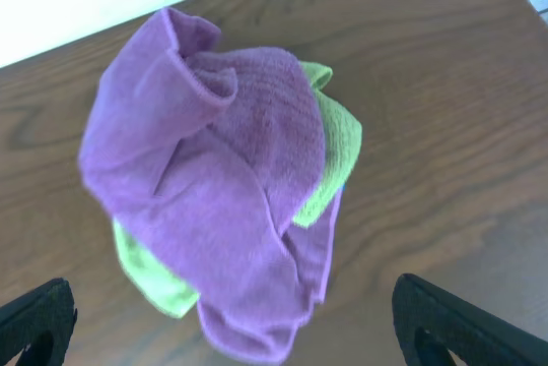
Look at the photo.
State the lateral offset of the fuzzy purple cloth at column 201, row 158 with respect to the gripper tips. Answer in a sentence.
Answer:
The sideways correction needed to align the end effector with the fuzzy purple cloth at column 201, row 158 is 18 mm to the left.
The green cloth at column 164, row 289, left of the hand or right of it? Answer in a sentence.
Answer:
The side of the gripper that the green cloth at column 164, row 289 is on is the left.
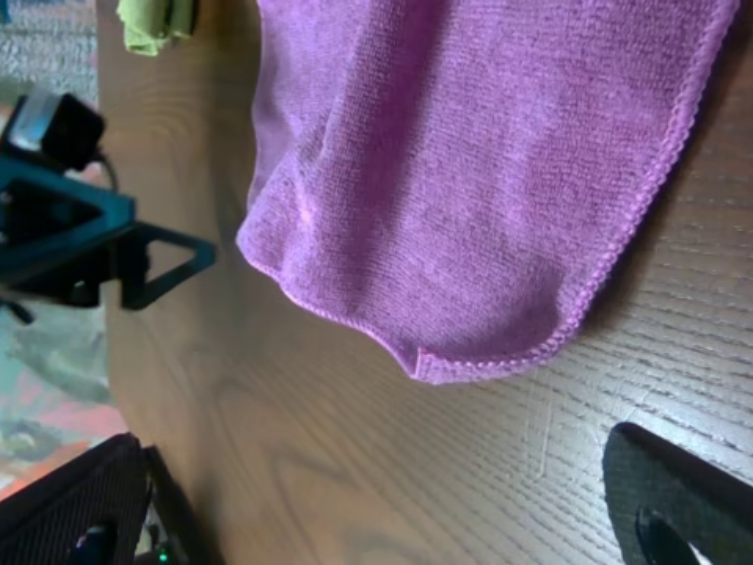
State the lateral offset of the green cloth at column 146, row 25 with respect to the gripper tips. Answer in a sentence.
Answer:
The sideways correction needed to align the end effector with the green cloth at column 146, row 25 is 174 mm to the left.
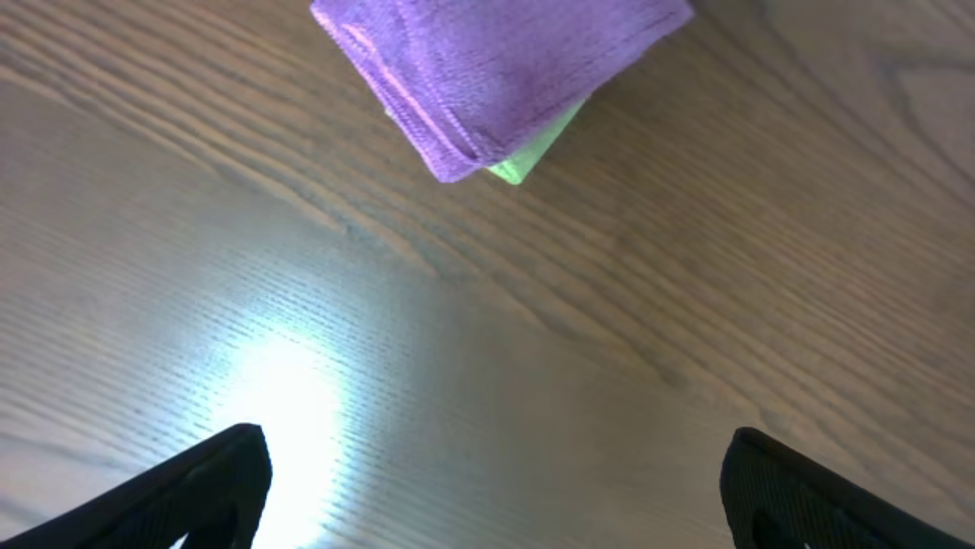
State the lateral offset of the fuzzy purple cloth at column 479, row 67 with respect to the gripper tips. Answer in a sentence.
Answer:
The sideways correction needed to align the end effector with the fuzzy purple cloth at column 479, row 67 is 5 mm to the left.
